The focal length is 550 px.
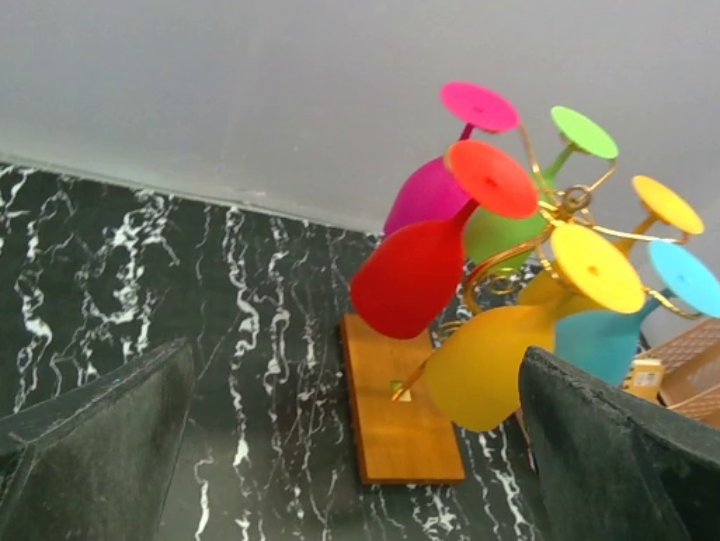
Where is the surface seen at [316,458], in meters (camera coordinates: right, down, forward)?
(-0.046, 0.198, 0.572)

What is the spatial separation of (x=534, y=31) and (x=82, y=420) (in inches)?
28.60

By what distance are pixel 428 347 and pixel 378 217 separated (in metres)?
0.247

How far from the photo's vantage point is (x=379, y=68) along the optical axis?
69.1 cm

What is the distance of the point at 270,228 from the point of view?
76.9cm

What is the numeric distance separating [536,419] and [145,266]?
1.952 ft

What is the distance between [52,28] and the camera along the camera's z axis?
1.956 feet

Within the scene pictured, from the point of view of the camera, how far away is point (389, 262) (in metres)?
0.452

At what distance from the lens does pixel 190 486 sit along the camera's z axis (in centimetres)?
50.5

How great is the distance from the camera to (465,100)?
0.492 meters

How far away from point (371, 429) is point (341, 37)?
0.453 metres

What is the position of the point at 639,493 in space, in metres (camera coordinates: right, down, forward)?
(0.043, 0.034, 0.083)

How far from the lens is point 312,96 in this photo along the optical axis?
70.4 cm

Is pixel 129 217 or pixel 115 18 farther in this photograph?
pixel 129 217

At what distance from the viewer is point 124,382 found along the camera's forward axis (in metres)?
0.109

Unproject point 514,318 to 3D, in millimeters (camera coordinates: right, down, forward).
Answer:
(115, 36, 409)

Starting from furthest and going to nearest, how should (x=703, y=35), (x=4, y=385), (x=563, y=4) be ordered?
1. (x=703, y=35)
2. (x=563, y=4)
3. (x=4, y=385)

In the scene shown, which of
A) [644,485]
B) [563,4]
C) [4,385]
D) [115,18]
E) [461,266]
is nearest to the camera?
[644,485]

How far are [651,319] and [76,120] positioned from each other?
3.129ft

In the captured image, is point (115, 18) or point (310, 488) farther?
point (115, 18)

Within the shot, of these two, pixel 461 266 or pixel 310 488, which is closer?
pixel 461 266

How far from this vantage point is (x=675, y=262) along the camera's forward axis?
42.3cm

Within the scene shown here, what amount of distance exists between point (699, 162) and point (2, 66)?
0.990 metres
